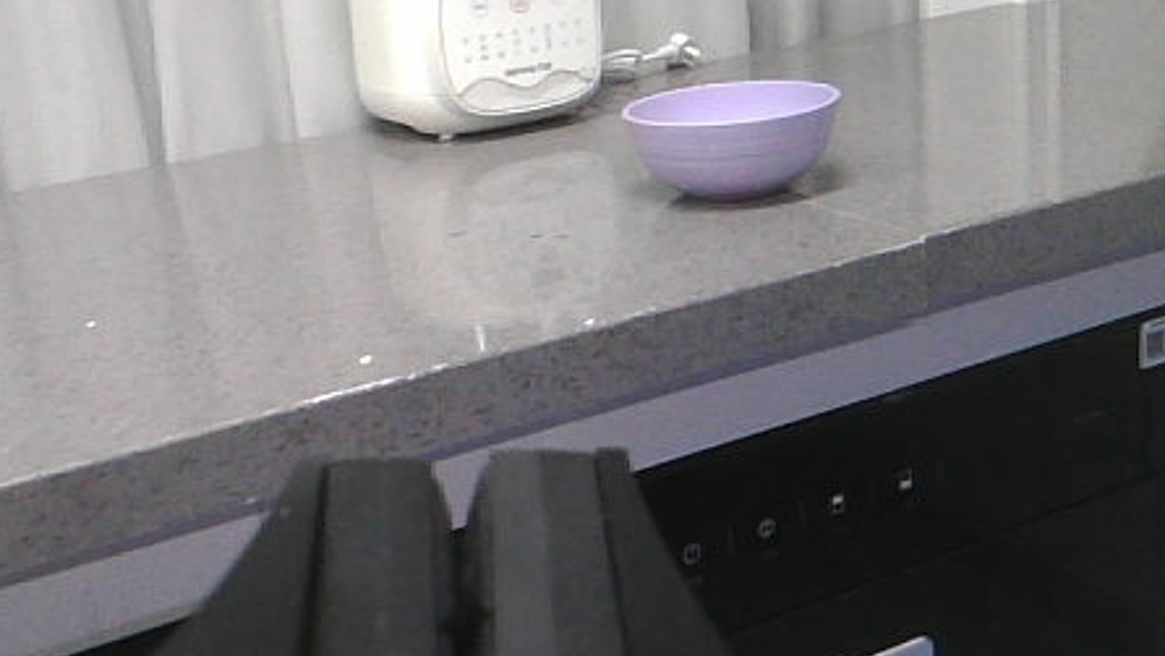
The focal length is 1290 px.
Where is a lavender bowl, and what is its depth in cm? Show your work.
Location: (740, 139)
Endpoints: (633, 139), (826, 139)
Size in pixels = 826 - 633 = 193 px
Real size ~ 11.6 cm
Depth = focal length * real size / size in pixels = 1290 * 11.6 / 193 = 77.5 cm
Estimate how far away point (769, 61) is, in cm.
131.4
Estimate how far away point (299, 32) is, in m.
1.20
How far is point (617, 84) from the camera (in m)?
1.27
